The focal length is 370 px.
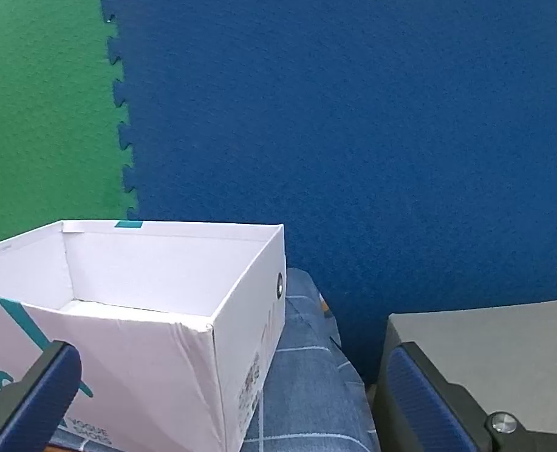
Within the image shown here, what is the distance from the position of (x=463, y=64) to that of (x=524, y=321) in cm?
38.7

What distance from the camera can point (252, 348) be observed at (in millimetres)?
252

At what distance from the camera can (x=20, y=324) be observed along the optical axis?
188 mm

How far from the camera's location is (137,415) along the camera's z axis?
0.191 m

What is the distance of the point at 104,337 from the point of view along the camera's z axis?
179 mm

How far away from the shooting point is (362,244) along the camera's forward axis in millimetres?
587

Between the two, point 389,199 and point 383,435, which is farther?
point 389,199

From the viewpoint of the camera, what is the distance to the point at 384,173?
0.553 metres

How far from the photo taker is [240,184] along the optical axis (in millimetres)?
572

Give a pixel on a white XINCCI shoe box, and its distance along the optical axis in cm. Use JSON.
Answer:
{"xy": [118, 334], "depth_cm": 17.7}

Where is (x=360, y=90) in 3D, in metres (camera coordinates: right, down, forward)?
(0.125, -0.200, 0.517)

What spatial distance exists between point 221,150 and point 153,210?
156 millimetres

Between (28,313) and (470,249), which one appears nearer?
(28,313)

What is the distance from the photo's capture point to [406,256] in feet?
1.930

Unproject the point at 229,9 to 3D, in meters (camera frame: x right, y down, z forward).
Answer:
(-0.064, -0.321, 0.480)

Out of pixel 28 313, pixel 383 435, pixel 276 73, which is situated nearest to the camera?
pixel 28 313

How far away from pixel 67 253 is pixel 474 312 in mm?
560

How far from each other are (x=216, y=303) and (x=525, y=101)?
1.893 feet

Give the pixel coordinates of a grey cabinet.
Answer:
[543,389]
